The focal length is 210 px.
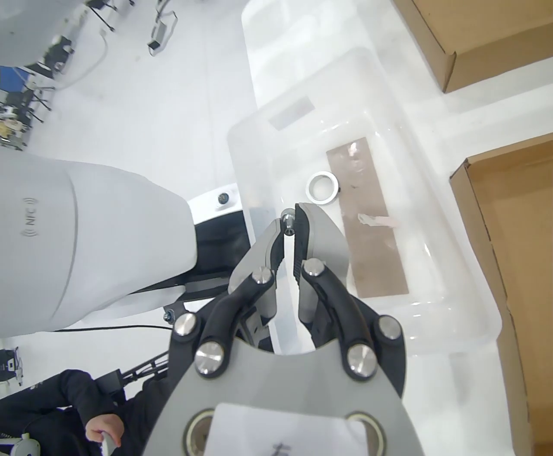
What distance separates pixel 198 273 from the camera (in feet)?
2.478

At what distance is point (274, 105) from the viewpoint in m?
0.257

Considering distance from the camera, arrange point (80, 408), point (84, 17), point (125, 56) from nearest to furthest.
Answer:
point (80, 408) < point (125, 56) < point (84, 17)

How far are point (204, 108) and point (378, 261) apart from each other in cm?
163.7

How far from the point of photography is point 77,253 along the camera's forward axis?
0.689ft

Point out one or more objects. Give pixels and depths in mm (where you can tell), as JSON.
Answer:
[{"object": "bin", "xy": [260, 143], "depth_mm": 311}, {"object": "bolt", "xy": [288, 216]}, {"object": "ring", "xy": [322, 197]}]

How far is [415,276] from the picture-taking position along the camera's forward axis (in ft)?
0.819

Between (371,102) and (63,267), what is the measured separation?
0.432 metres

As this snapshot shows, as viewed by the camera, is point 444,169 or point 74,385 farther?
point 74,385

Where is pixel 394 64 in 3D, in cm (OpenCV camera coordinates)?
(16.0, -22.2, 28.5)

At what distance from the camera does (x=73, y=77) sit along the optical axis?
2.461 m

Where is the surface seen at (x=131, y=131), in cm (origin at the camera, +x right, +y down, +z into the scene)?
(-138.9, -81.0, 180.6)

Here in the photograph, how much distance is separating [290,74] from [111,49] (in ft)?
10.598

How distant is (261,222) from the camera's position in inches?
11.24

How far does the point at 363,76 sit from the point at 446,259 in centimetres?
23.5

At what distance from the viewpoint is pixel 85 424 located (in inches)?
21.28

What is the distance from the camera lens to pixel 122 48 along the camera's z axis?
2.058 meters

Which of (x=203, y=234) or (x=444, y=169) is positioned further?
(x=203, y=234)
